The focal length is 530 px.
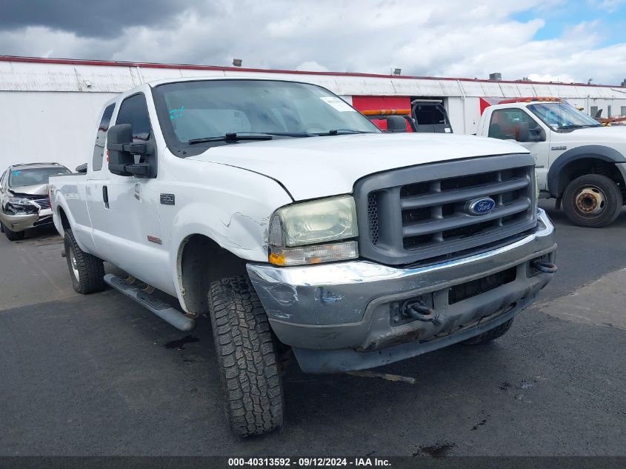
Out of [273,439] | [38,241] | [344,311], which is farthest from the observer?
[38,241]

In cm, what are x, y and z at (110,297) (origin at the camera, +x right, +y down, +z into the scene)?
(-213, 66, 558)

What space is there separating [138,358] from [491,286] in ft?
8.28

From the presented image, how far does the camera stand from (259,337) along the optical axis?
2529 millimetres

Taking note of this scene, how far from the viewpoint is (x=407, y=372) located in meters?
3.34

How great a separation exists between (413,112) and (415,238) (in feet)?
51.5

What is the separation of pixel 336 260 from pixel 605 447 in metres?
1.51

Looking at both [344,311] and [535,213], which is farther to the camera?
[535,213]

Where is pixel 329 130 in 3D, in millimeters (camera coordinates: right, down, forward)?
(114, -728, 3729)

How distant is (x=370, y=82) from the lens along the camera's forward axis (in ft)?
74.6

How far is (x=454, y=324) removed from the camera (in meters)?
2.48

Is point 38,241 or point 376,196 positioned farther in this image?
point 38,241

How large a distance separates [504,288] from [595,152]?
222 inches

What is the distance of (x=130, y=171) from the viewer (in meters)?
3.34

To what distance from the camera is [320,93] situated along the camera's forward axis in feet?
13.9

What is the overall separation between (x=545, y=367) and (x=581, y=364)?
23cm

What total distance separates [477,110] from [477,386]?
26.0 metres

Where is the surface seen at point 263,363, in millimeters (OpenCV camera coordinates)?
(-236, 612, 2521)

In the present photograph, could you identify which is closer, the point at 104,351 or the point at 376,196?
the point at 376,196

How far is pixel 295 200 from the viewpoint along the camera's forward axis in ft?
7.47

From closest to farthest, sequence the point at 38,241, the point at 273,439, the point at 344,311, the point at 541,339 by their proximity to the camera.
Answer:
the point at 344,311 < the point at 273,439 < the point at 541,339 < the point at 38,241

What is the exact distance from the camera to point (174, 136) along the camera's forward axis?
331 centimetres

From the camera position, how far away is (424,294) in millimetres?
2377
